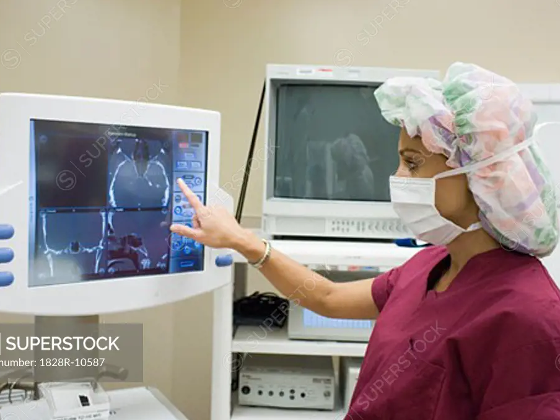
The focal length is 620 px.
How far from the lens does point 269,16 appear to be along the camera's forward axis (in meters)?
2.37

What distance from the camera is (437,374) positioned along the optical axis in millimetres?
1104

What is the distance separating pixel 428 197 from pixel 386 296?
15.0 inches

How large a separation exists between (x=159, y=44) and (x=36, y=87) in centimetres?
53

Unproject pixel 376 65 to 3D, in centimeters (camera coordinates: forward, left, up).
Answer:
(233, -36, 54)

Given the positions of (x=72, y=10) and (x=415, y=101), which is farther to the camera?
(x=72, y=10)

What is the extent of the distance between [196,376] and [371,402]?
1396 mm

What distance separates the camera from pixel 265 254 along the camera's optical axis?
1484 millimetres

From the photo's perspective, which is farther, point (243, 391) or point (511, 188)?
point (243, 391)

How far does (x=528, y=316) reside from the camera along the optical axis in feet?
3.33

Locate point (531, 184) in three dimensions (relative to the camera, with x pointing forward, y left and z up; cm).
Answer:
(108, -44, 4)

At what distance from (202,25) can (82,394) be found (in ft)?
5.12

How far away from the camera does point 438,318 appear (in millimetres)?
1157

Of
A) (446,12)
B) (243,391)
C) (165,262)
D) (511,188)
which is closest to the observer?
(511,188)

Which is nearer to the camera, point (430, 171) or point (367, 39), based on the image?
point (430, 171)

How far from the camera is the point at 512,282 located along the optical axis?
1.08 meters

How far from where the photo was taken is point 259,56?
2.38 meters

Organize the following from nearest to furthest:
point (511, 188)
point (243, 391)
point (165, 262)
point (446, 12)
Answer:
point (511, 188) → point (165, 262) → point (243, 391) → point (446, 12)

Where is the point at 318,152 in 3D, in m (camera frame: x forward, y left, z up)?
(1.88, -0.12, 0.17)

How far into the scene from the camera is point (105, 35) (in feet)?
7.10

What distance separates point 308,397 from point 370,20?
1385mm

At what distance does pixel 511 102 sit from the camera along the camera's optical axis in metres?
1.09

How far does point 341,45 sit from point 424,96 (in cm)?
127
